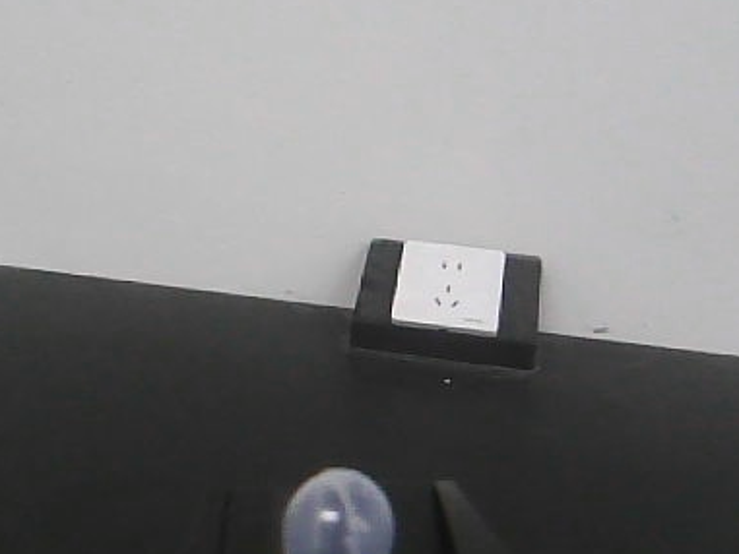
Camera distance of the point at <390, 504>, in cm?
About 11.1 centimetres

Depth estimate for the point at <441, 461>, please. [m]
About 0.601 metres

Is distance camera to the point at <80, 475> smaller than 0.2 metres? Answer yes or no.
No

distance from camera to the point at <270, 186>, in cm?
About 82.8 centimetres

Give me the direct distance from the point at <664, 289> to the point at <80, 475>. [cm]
About 50.0 centimetres

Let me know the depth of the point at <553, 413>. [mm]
About 684 millimetres

